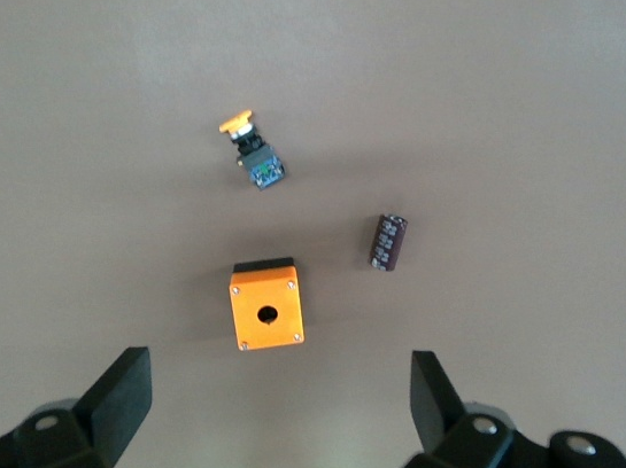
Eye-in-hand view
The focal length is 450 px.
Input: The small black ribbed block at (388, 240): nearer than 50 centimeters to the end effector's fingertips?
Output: Yes.
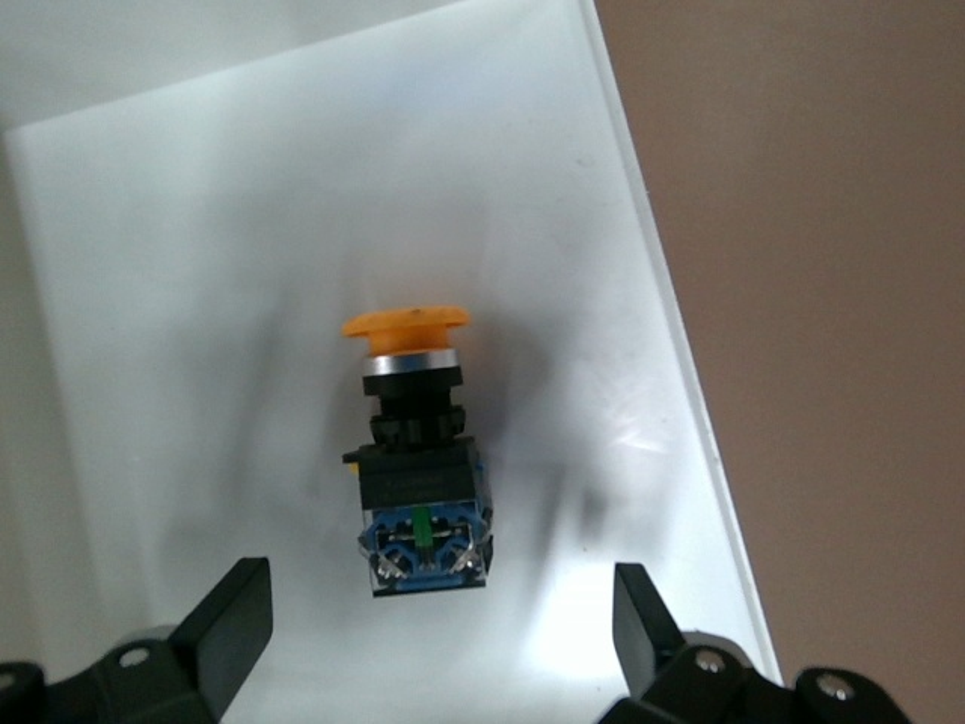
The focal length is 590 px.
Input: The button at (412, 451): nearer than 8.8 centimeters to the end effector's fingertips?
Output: Yes.
